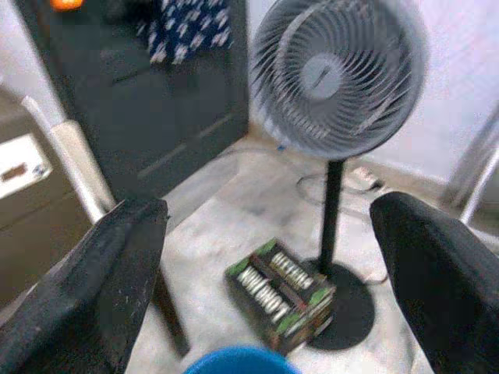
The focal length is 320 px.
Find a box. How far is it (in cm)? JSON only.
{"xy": [282, 294], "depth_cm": 75.6}
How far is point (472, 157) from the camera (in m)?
1.074
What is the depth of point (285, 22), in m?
0.466
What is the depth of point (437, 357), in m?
0.072
